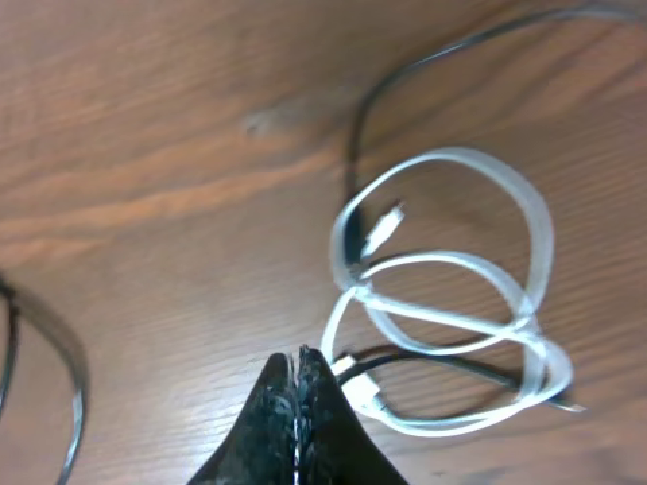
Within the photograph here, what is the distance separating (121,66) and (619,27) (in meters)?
0.287

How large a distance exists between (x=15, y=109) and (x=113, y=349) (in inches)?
6.66

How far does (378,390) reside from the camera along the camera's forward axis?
0.247 meters

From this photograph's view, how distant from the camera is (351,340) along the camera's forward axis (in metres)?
0.252

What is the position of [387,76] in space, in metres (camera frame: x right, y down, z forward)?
(0.036, -0.096, 0.255)

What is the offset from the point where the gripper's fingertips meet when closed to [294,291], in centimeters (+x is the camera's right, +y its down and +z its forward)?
(-0.9, -0.6, 16.0)

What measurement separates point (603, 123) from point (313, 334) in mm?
196

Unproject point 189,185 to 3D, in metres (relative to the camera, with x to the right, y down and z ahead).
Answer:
(-0.082, -0.035, 0.260)

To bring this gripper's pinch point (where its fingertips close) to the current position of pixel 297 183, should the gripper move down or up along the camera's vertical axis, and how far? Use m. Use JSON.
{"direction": "up", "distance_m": 0.069}

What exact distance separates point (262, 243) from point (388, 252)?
0.073 metres

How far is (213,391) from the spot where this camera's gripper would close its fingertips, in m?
0.179

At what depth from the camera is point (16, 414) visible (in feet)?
0.860

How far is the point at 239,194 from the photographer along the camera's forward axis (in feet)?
0.847

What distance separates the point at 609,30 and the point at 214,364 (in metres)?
0.290

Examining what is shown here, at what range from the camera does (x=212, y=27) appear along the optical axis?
0.858 ft

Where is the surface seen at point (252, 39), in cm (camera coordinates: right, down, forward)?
(-4.3, -12.3, 26.0)

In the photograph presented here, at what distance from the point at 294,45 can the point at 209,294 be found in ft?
0.515

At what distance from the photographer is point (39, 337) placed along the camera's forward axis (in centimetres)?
26.3

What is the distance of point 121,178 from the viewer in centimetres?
26.2

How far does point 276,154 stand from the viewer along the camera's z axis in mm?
258

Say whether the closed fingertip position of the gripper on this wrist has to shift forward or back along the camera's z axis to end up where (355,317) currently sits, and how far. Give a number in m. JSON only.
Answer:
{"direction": "forward", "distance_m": 0.158}

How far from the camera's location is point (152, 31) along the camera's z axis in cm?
26.3
